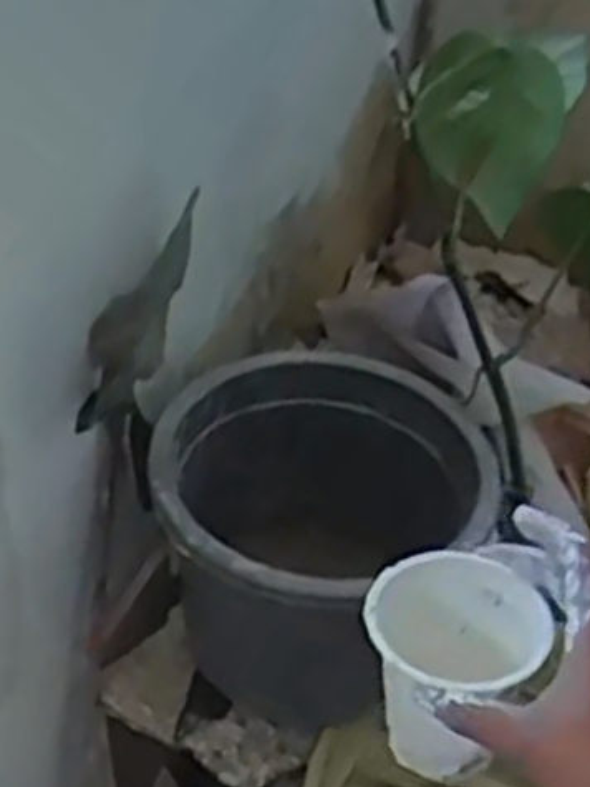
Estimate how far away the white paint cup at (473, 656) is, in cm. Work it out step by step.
Edges: (455, 550), (455, 783)
Physical span ≈ 12.2 cm
Apparent span = 783 − 550 = 233 px
Focal length ≈ 1240 px
Depth = focal length × physical span / apparent span = 1240 × 12.2 / 233 = 64.9 cm
